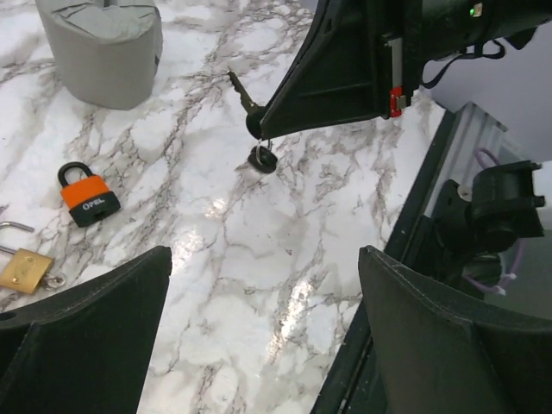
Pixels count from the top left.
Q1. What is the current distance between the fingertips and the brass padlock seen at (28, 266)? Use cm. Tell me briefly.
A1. About 28.2 centimeters from the brass padlock seen at (28, 266).

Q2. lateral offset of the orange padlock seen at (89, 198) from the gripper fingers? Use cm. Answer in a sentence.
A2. I'd say 18.5 centimeters to the left.

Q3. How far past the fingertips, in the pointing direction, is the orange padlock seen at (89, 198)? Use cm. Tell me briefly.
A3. Estimated 14.7 centimeters.

